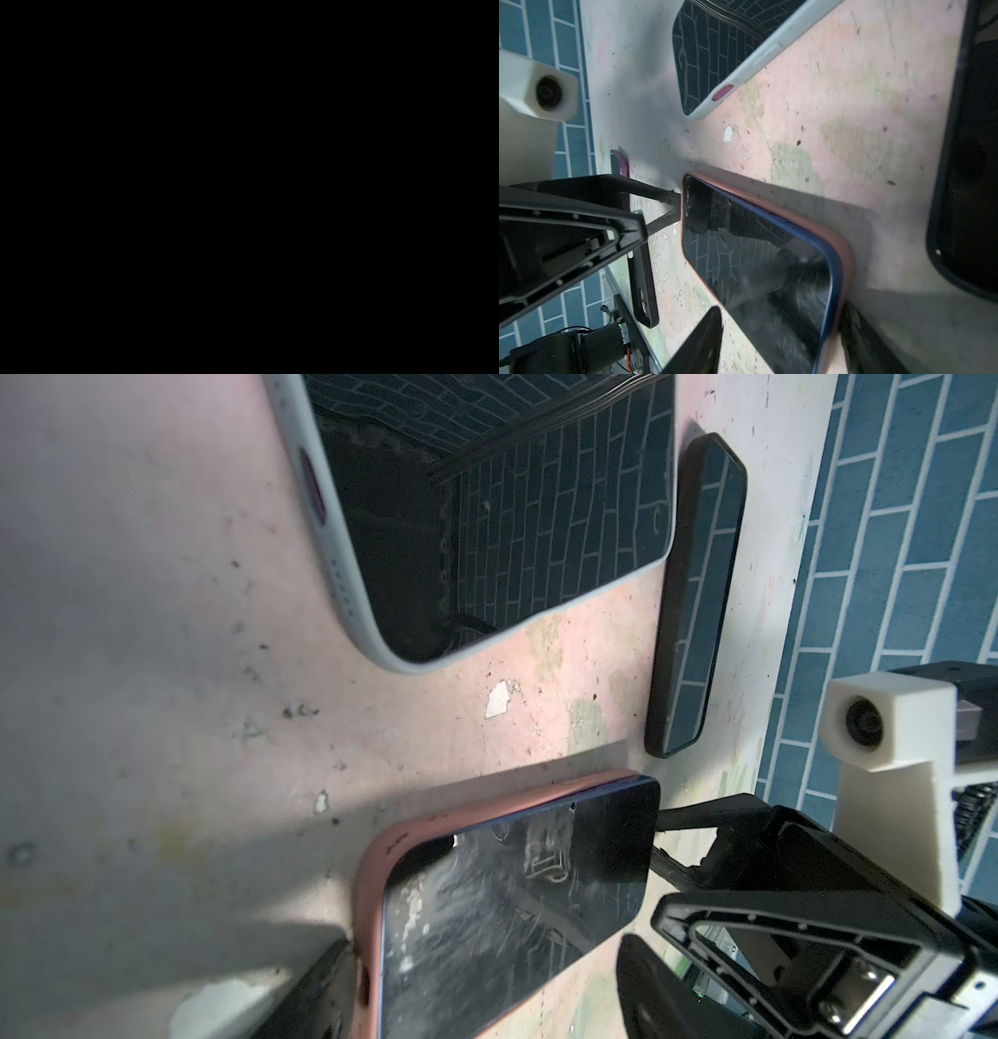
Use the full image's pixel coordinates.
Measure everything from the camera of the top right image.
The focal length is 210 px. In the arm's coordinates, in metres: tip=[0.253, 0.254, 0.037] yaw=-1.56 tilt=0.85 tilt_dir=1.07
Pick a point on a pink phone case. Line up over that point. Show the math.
Pink phone case: pixel (846, 259)
Spot straight below the gripper: (785, 309)
Offset right in the picture ≈ 0.024 m
Offset up in the picture ≈ 0.026 m
Picture right, in the arm's axes = (cos(yaw), sin(yaw)) = (cos(-1.56), sin(-1.56)) = (0.011, -1.000)
Picture up, in the arm's axes = (-sin(yaw), cos(yaw)) = (1.000, 0.011)
Move = offset right * picture right + offset up * picture up = 0.024 * (0.011, -1.000) + 0.026 * (1.000, 0.011) = (0.026, -0.024) m
Goal = tip + move = (0.253, 0.254) + (0.026, -0.024) = (0.279, 0.230) m
Distance to move = sqrt(0.026^2 + (-0.024)^2) = 0.035 m
Lined up before moving (within 0.02 m)? 0.035 >= 0.02, so no
